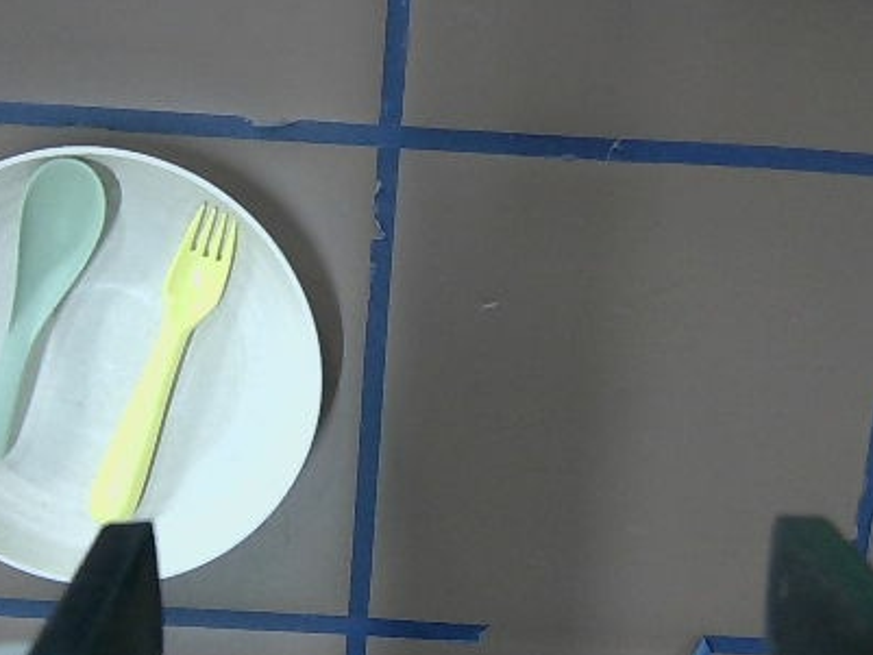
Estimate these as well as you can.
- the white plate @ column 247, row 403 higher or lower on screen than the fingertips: higher
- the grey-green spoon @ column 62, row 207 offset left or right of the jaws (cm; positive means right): -16.1
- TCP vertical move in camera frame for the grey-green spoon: up
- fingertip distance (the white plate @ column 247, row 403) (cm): 32.4
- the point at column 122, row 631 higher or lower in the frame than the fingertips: lower
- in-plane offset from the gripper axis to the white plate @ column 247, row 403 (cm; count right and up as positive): -8.4, -7.3
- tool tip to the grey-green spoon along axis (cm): 29.2
